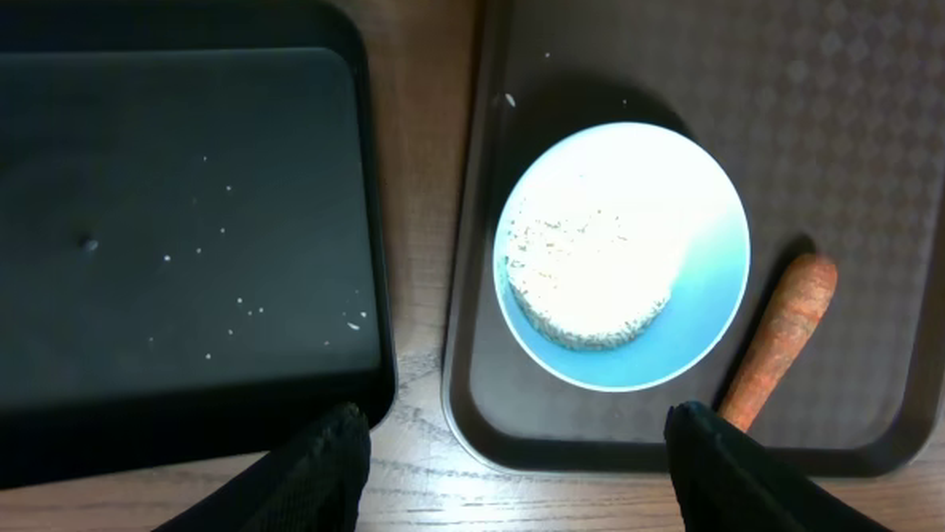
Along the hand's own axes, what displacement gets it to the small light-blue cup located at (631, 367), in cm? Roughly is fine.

6 cm to the right, then 10 cm down, then 14 cm forward

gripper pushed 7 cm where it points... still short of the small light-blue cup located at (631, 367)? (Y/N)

Y

